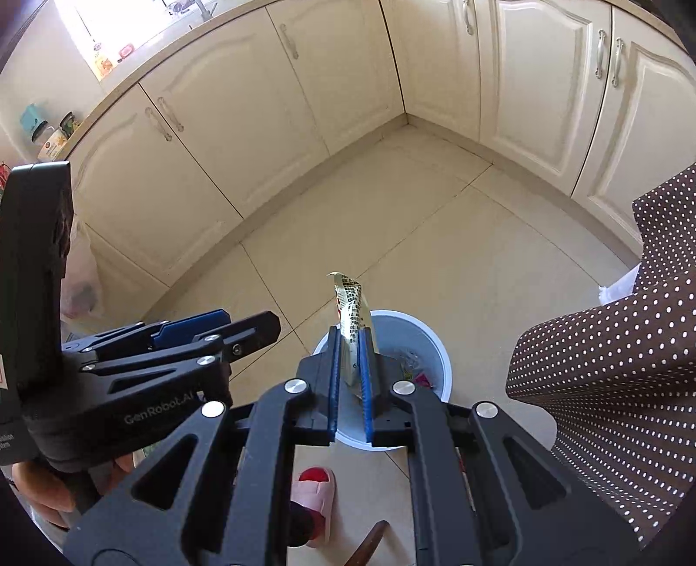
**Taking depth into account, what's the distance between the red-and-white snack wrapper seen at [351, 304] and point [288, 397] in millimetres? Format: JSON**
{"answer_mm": 70}

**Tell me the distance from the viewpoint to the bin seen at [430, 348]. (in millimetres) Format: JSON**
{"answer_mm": 448}

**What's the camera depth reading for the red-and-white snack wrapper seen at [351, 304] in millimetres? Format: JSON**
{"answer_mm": 136}

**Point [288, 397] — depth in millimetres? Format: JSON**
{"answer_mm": 72}

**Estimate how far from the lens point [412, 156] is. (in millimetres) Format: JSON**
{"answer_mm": 1037}

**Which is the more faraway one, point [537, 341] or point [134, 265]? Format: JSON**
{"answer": "point [134, 265]"}

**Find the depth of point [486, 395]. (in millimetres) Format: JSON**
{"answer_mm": 552}

